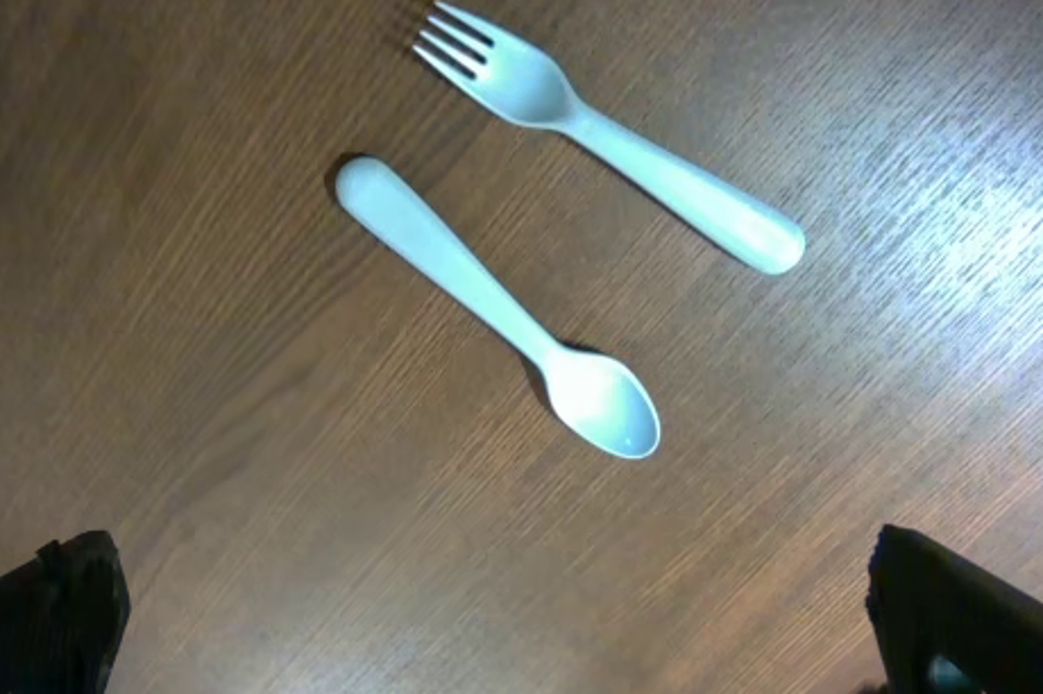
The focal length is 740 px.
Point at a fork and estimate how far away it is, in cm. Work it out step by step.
Position in the image: (509, 75)
Edges: (424, 25), (801, 252)
Size in the image = sqrt((801 - 424)**2 + (252 - 25)**2) = 440 px
Actual size ~ 15.9 cm
Depth = focal length * actual size / size in the image = 740 * 15.9 / 440 = 26.7 cm
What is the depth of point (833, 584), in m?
0.334
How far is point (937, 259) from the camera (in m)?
0.283
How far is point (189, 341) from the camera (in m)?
0.289
